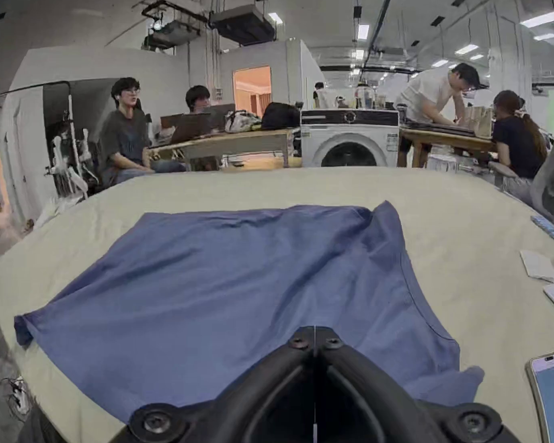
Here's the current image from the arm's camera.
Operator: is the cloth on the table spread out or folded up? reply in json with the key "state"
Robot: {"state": "spread out"}
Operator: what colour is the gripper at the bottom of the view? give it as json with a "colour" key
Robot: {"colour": "black"}
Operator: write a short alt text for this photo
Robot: a robot gripper faces a piece of fabric on a table, with people working and a washing machine in the background.
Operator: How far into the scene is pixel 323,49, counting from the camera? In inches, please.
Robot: about 249.6 inches
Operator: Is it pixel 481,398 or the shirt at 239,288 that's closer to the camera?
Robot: pixel 481,398
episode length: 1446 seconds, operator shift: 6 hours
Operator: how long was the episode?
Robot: the episode was 1446 seconds long.
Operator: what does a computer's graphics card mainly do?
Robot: it handles the work of drawing images and video for the screen.
